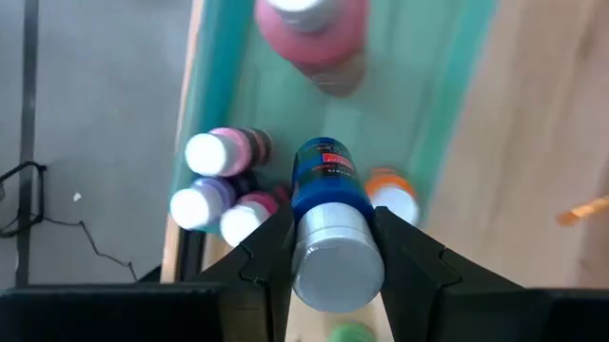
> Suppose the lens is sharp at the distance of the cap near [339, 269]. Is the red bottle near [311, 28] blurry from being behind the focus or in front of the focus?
behind the focus
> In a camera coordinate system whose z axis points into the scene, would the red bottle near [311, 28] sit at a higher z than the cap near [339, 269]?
yes
